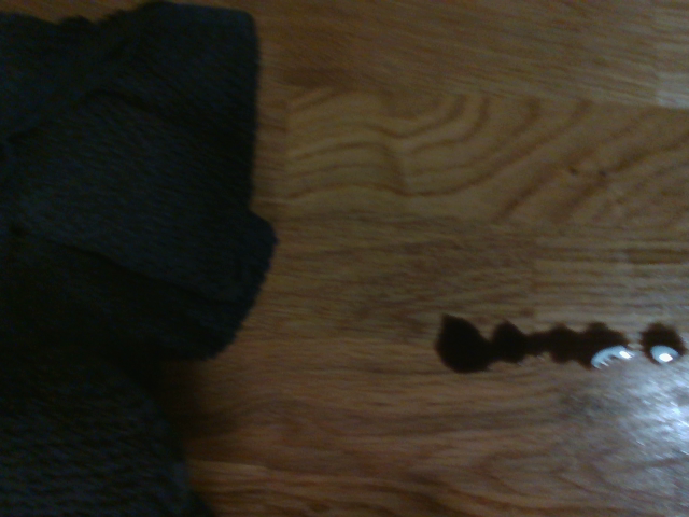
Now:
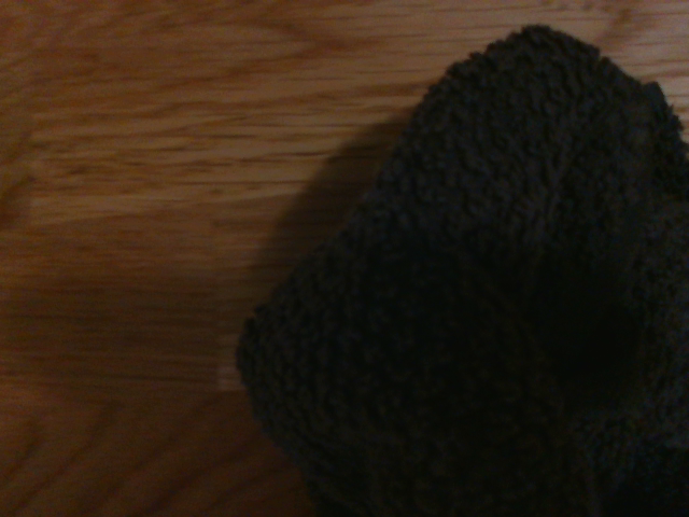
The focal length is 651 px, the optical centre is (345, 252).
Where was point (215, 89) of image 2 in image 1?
out of view
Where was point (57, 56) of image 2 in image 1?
out of view
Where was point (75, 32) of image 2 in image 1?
out of view
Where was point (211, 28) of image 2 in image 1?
out of view
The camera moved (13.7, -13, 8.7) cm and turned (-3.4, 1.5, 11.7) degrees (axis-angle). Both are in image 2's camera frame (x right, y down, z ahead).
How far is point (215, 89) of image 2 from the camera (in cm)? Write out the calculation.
In image 1: out of view, so can't triangulate
Depth ≈ 17.0 cm
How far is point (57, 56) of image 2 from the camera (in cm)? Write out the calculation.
In image 1: out of view, so can't triangulate
Depth ≈ 17.3 cm
